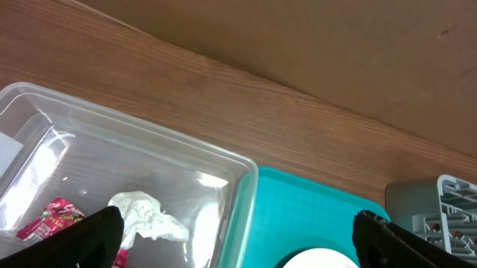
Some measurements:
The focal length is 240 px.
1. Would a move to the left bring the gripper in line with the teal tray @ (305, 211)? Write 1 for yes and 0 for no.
0
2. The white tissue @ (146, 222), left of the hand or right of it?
left
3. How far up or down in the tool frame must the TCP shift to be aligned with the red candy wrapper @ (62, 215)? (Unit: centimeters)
15.4 cm down
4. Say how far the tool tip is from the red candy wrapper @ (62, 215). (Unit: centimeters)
31.5 cm
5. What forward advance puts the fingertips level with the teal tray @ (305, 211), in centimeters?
25.3 cm
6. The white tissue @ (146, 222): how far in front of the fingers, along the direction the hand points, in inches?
6.3 in
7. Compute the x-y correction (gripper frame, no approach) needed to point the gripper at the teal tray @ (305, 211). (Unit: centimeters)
11.8 cm right, then 23.8 cm down
